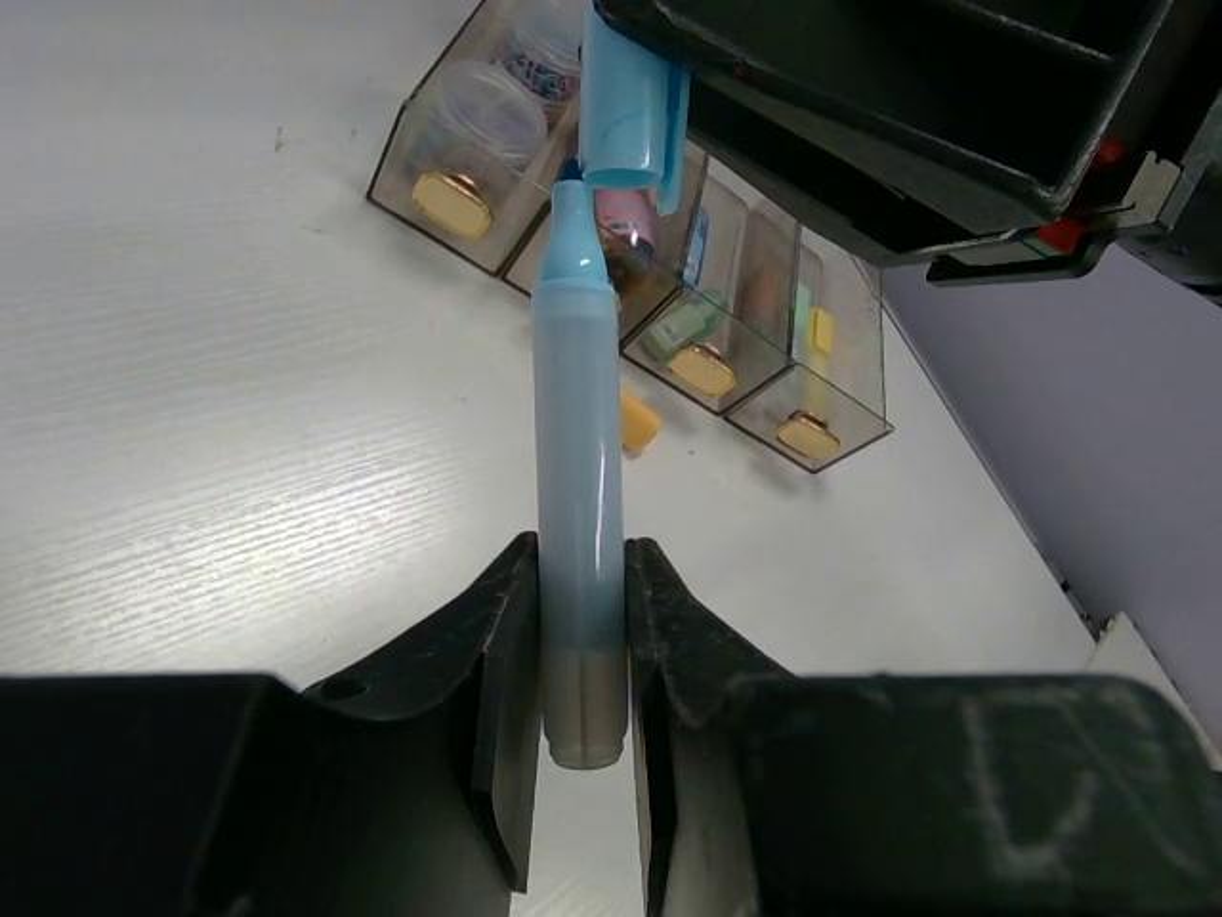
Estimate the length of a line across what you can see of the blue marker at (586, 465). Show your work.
Actual span ~ 1.4 cm
Edge pixels: (536, 467), (620, 465)
Span in the image = sqrt((620 - 536)**2 + (467 - 465)**2) = 84 px
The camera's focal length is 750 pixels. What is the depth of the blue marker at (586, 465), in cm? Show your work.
Distance from the camera = focal length * actual span / span in the image = 750 * 1.4 / 84 = 12.5 cm
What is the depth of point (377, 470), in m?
0.321
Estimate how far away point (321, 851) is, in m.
0.035
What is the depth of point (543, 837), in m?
0.090
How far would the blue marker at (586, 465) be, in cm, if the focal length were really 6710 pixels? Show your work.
Distance from the camera = focal length * actual span / span in the image = 6710 * 1.4 / 84 = 111.8 cm
